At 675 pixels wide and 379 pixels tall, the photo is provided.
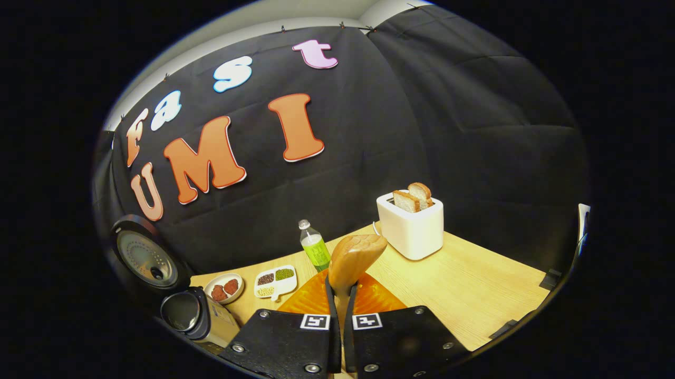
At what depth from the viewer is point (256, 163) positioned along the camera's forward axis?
0.574 m

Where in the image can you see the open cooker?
(198, 316)

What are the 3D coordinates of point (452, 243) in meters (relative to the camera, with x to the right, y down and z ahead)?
(0.346, 0.172, 0.405)

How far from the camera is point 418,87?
1.824 feet

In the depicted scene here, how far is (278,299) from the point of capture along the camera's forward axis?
37.9cm

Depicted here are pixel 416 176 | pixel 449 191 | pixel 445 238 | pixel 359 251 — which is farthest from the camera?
pixel 416 176

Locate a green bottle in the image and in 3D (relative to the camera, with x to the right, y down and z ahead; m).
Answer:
(315, 247), at (-0.062, 0.163, 0.424)

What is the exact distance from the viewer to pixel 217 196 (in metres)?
0.546

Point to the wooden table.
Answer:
(474, 295)

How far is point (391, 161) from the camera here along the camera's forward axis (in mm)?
710

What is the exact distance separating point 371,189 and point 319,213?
25.1cm

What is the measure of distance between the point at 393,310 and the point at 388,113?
30.86 inches

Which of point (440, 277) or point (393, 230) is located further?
point (393, 230)

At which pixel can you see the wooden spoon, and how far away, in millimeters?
[356, 257], 98 millimeters

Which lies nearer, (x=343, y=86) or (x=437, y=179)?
(x=343, y=86)

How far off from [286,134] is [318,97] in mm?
220

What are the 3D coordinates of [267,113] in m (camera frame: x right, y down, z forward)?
(-0.271, -0.346, 0.539)

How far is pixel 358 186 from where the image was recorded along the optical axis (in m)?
0.702

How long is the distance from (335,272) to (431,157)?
759mm

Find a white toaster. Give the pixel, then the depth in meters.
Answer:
[411,226], 0.362 meters

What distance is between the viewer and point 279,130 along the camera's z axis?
0.569 meters

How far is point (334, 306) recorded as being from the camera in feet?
0.264
